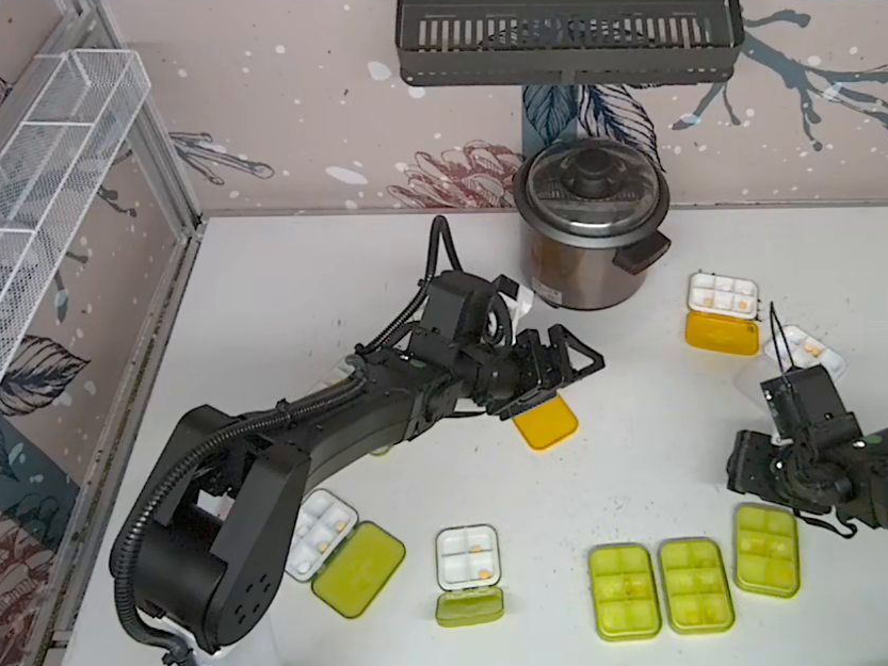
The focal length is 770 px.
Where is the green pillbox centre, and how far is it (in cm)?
(624, 587), 85.5 cm
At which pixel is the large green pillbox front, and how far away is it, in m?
(696, 580), 0.858 m
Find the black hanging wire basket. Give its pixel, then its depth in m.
(684, 26), 0.958 m
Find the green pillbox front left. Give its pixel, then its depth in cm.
(349, 559), 88.4 cm
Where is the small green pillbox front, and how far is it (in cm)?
(469, 559), 87.6 cm
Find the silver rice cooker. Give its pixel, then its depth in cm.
(590, 209), 98.3 cm
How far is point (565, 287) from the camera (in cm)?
107.1
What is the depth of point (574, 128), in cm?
117.6
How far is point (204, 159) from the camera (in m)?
1.21
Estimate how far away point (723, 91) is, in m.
1.12
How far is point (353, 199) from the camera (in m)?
1.27
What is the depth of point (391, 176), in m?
1.24
